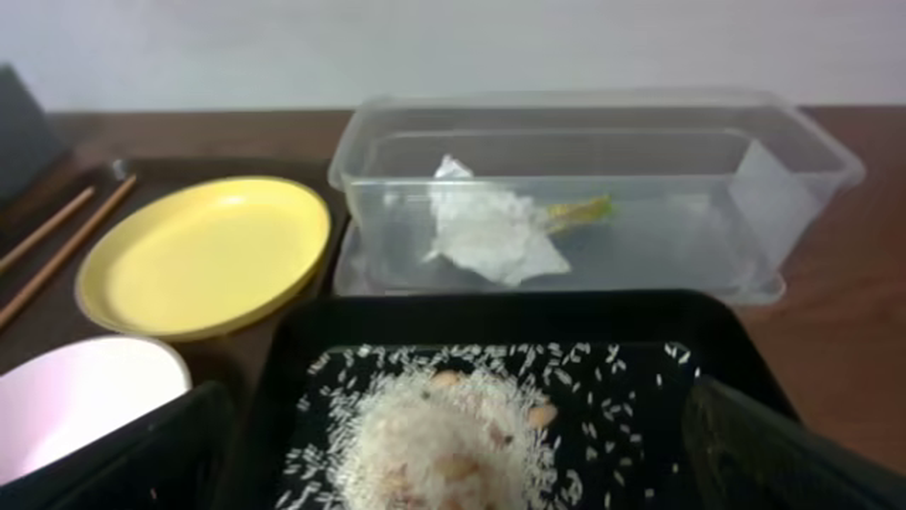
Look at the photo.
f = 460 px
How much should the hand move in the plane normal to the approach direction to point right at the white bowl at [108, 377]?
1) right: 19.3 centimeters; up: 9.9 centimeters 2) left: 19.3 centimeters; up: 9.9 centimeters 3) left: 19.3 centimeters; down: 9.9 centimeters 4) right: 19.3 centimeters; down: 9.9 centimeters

3

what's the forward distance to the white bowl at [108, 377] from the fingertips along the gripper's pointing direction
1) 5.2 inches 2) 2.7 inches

1

